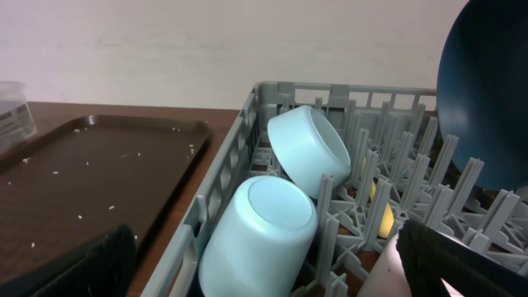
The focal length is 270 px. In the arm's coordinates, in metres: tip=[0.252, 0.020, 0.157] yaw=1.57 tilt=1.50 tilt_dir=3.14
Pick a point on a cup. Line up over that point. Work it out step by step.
Cup: pixel (256, 235)
Going straight down, the gripper lands: below the picture
Offset right in the picture ≈ -0.004 m
Offset up in the picture ≈ 0.045 m
Picture right, in the arm's axes = (cos(yaw), sin(yaw)) = (cos(1.57), sin(1.57)) = (0.001, 1.000)
Picture up, in the arm's axes = (-sin(yaw), cos(yaw)) = (-1.000, 0.001)
Move = offset right × picture right + offset up × picture up = -0.004 × (0.001, 1.000) + 0.045 × (-1.000, 0.001) = (-0.045, -0.004) m
New position = tip + move = (0.252, 0.020) + (-0.045, -0.004) = (0.207, 0.016) m
Distance to move = √((-0.045)² + (-0.004)²) = 0.045 m
Lined up before moving (within 0.02 m)? 0.045 ≥ 0.02, so no
